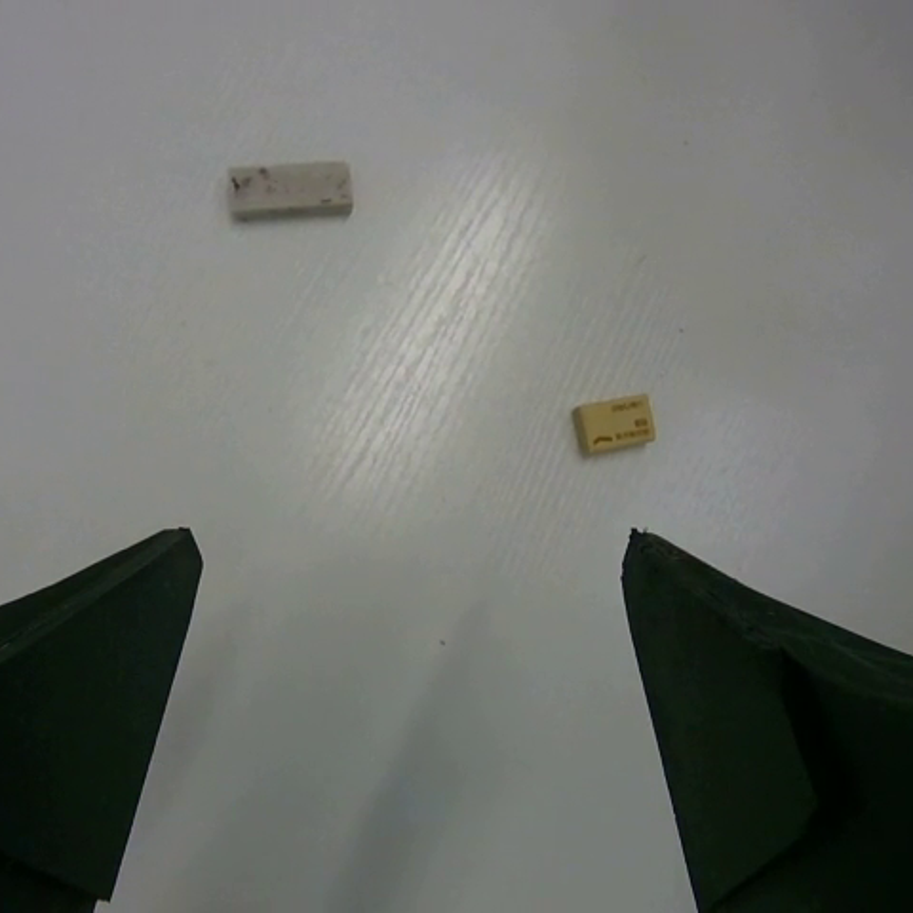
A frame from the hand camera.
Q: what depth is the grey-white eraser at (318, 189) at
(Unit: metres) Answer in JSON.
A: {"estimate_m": 0.331}
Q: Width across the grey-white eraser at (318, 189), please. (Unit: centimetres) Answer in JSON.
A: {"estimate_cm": 2.3}
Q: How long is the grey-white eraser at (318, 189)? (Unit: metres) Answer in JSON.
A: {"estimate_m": 0.053}
